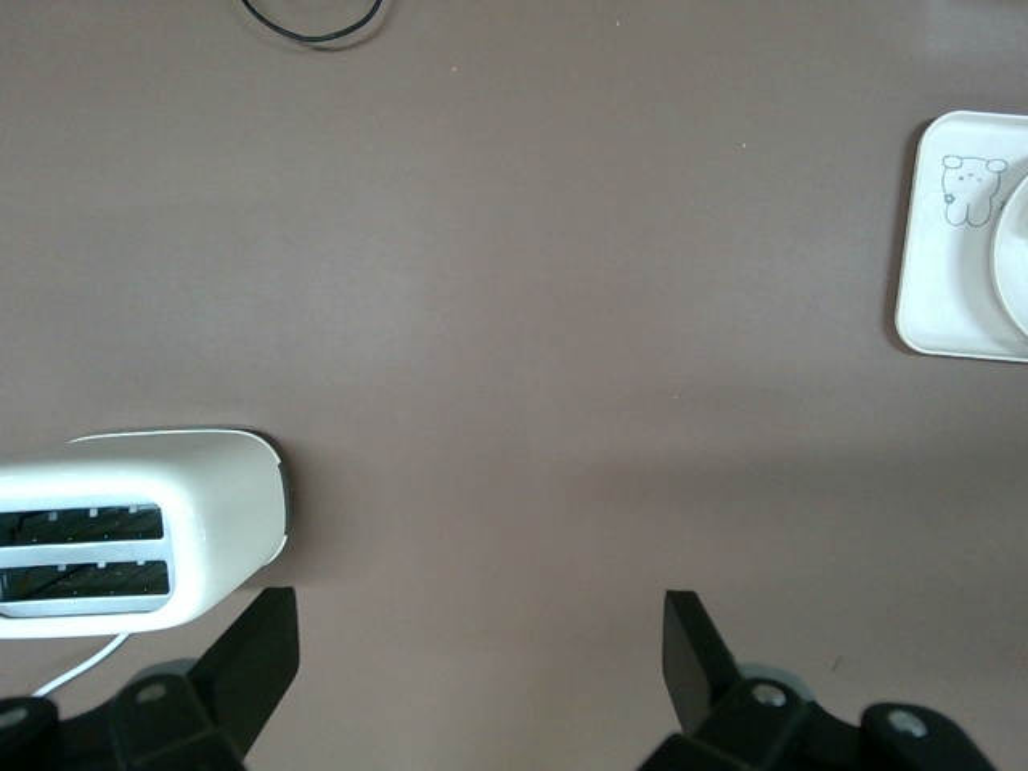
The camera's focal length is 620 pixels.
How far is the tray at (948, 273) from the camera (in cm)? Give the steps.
Actual size ≈ 22.3 cm
Edge pixels: (962, 111), (962, 355)
Size in the image = 355 - 111 = 244 px
Distance from the camera = focal length * actual size / size in the image = 620 * 22.3 / 244 = 56.7 cm
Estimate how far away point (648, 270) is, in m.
0.582
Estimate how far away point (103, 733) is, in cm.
10.0
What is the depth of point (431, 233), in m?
0.579
